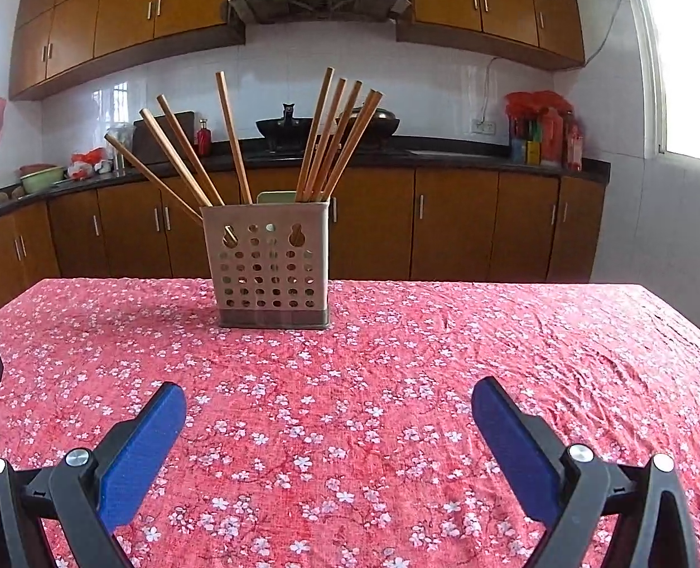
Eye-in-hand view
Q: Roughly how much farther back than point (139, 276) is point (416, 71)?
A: about 24.8 cm
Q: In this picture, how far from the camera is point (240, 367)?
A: about 31.5 cm
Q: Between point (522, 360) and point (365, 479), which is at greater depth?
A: point (522, 360)
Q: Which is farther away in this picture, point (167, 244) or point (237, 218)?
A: point (167, 244)
